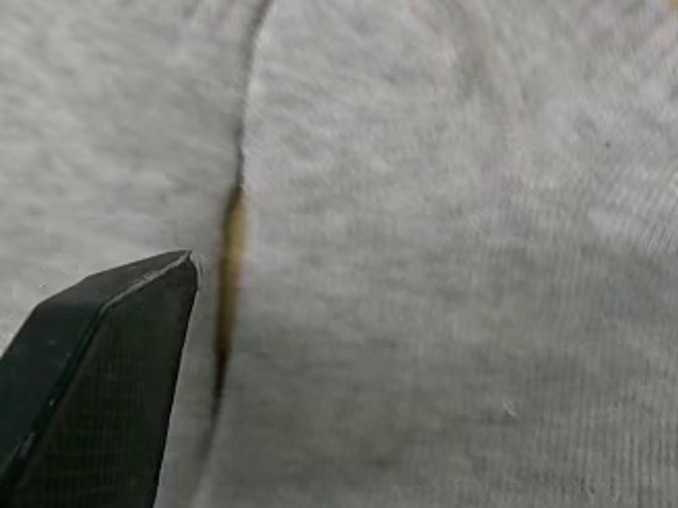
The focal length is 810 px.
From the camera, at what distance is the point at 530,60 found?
113mm

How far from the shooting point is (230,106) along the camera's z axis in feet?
0.379

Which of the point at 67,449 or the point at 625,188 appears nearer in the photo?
the point at 67,449

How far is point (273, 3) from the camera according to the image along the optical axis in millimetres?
119

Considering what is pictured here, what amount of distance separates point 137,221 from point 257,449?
0.112 feet

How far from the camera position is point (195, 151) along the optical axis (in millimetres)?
114

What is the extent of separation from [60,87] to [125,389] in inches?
2.12

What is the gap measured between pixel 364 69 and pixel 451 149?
0.056 feet

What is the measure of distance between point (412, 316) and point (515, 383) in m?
0.015

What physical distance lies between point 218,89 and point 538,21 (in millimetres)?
48

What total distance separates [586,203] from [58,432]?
7.0 centimetres

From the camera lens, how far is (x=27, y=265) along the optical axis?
11.0 centimetres

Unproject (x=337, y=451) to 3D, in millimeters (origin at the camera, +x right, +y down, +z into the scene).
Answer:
(0, 24, 102)

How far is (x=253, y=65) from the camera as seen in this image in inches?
4.57

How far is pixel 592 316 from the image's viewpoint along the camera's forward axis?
0.103 metres

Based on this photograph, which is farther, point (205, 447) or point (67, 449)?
point (205, 447)

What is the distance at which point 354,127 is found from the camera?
110 mm

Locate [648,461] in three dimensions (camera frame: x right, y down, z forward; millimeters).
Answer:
(38, 25, 98)

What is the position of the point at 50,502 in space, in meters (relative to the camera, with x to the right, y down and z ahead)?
(-0.023, 0.020, 0.068)

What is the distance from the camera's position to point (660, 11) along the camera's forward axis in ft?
0.371
